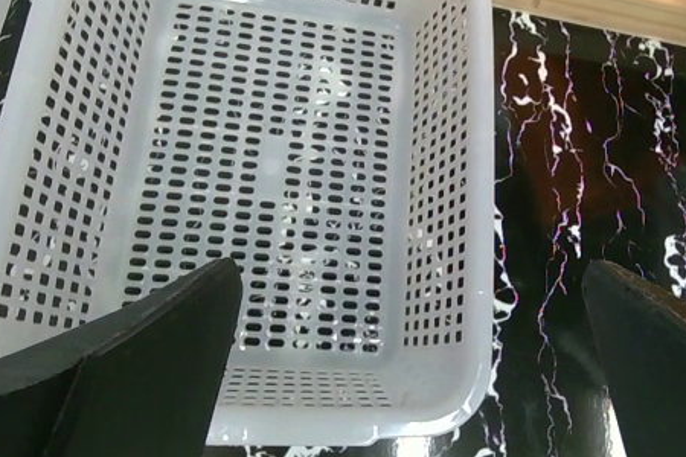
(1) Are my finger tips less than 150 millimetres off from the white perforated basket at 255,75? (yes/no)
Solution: no
